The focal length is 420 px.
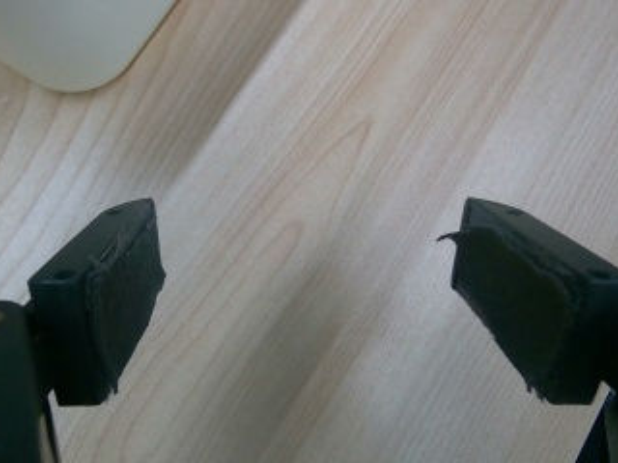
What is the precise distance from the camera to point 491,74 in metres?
0.18

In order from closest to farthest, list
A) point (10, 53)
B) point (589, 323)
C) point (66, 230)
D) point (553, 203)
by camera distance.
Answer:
point (589, 323) < point (10, 53) < point (66, 230) < point (553, 203)

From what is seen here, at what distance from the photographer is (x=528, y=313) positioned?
3.21 inches

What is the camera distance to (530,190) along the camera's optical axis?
0.555 ft

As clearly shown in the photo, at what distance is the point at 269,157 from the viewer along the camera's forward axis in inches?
6.33

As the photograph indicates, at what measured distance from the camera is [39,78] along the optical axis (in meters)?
0.14

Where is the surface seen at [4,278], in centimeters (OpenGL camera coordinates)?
(-11.1, -1.7, -14.4)

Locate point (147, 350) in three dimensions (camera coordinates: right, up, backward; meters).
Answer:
(-0.058, -0.042, -0.145)

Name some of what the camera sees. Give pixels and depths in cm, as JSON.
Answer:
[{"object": "box", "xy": [51, 37], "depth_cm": 11.9}]

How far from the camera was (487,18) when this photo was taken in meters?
0.18

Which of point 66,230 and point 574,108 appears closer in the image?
point 66,230

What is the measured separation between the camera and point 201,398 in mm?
144

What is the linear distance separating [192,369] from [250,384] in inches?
0.84

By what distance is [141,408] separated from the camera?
0.14 metres

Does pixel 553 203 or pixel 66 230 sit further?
pixel 553 203

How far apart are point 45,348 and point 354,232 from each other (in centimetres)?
11.2

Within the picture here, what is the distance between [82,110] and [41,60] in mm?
29

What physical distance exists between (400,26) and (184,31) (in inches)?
3.48
